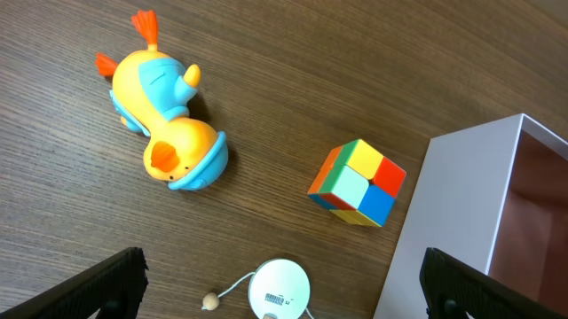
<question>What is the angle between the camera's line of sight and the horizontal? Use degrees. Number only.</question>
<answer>71</answer>
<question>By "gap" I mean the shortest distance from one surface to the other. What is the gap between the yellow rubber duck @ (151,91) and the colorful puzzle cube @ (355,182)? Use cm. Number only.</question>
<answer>7</answer>
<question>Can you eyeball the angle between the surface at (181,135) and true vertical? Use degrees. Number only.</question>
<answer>76</answer>
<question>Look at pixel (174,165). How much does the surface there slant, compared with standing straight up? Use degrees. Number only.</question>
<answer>55</answer>
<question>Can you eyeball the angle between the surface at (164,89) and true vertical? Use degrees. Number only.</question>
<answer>73</answer>
